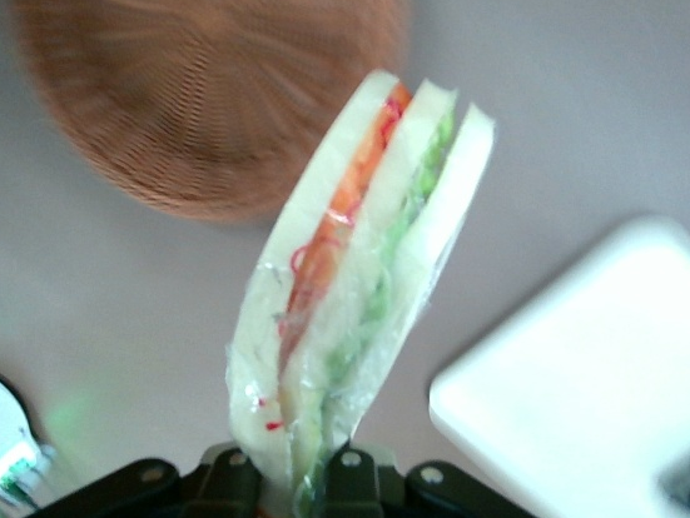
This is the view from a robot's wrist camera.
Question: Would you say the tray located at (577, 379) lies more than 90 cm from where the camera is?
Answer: No

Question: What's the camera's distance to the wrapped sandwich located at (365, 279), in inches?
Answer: Depth: 4.8 in.

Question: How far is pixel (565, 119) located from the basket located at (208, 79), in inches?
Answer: It's about 11.2 in.

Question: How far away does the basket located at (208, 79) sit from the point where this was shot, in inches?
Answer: 15.6 in or so.

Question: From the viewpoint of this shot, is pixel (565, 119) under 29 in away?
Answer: Yes

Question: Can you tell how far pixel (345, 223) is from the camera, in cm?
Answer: It's about 12.4 cm away.

